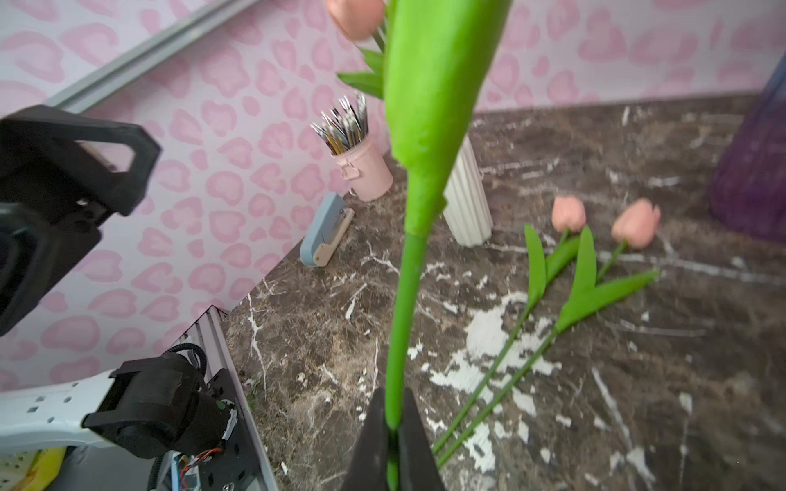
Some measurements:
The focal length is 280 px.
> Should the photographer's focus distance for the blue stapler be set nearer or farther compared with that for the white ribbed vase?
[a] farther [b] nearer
[a] farther
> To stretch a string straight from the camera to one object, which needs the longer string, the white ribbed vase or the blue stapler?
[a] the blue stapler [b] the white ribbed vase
[a] the blue stapler
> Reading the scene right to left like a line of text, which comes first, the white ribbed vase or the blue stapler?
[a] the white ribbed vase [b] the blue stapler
[a] the white ribbed vase
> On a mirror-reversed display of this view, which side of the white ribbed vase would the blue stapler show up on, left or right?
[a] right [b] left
[a] right
